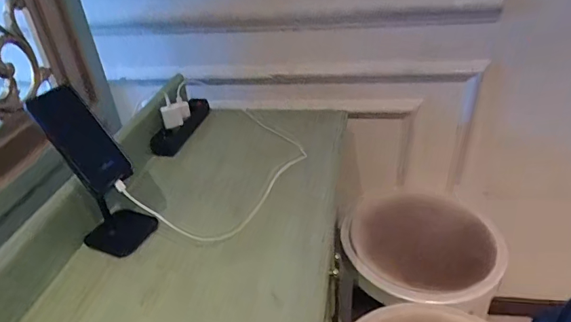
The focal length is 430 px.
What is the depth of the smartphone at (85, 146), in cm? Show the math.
Opposite edges: (43, 92), (114, 183)
Actual size parallel to the image plane ≈ 17.2 cm
Size in the image = √((114 - 43)² + (183 - 92)²) = 115 px
Depth = focal length · actual size / size in the image = 430 · 17.2 / 115 = 64.3 cm
